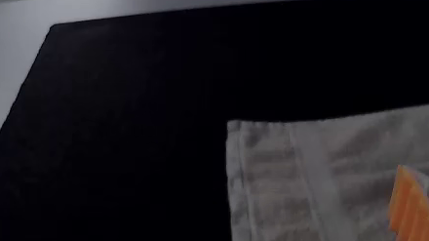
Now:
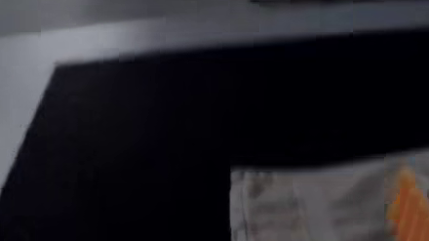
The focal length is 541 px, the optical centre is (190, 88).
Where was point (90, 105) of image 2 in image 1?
[85, 61]
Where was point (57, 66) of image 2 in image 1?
[51, 28]
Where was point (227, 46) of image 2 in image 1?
[224, 5]
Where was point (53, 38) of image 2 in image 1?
[49, 0]
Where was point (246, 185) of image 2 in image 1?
[242, 135]
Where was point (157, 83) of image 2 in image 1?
[153, 39]
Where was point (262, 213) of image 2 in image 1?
[259, 162]
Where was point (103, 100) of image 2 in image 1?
[99, 55]
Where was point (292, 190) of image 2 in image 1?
[289, 140]
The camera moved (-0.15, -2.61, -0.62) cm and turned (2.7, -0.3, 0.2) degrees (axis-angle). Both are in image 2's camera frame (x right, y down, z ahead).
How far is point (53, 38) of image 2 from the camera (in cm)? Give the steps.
Same point in image 1: (49, 0)
Lens distortion: too large to triangulate
Depth ≈ 106.3 cm
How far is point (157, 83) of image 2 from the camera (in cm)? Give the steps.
Same point in image 1: (153, 39)
Lens distortion: small
Without the rotation = (153, 39) rotated by (-2.7, 0.3, -0.2) degrees = (156, 65)
Shift in y = 65 - 83 = -18 px
Pixels from centre = 65 - 88 = -23 px
Depth = (focal length * move down - pixels from centre * move ahead) / shift = (541 * (-2.61) - (-23) * (-0.62)) / (-18) = (-1412.01 - 14.26) / (-18) = -1426.27 / (-18) = 79.2 cm
